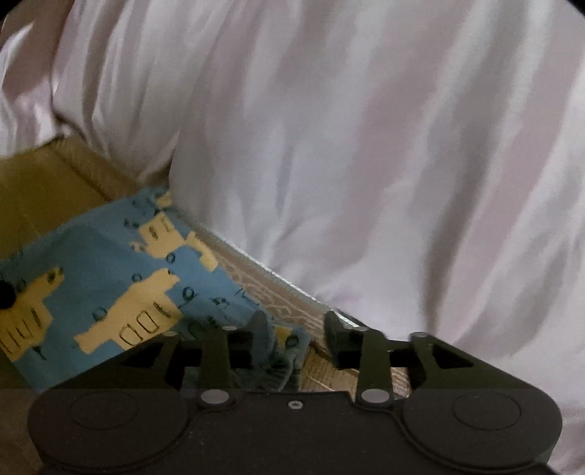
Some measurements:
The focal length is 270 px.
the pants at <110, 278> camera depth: 6.1 inches.
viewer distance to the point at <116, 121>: 11.2 inches.
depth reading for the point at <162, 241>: 7.9 inches.
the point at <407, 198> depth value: 8.2 inches.
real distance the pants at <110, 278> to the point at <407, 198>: 9.2 inches.
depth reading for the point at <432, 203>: 7.9 inches.
